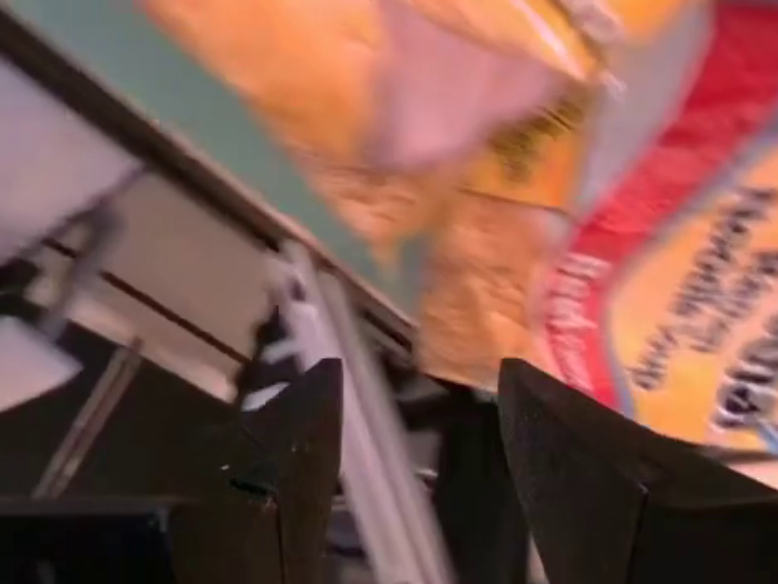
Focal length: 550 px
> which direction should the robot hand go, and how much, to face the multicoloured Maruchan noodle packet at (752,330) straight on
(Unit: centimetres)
right 8.2, up 0.1
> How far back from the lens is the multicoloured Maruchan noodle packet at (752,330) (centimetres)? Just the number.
13.6
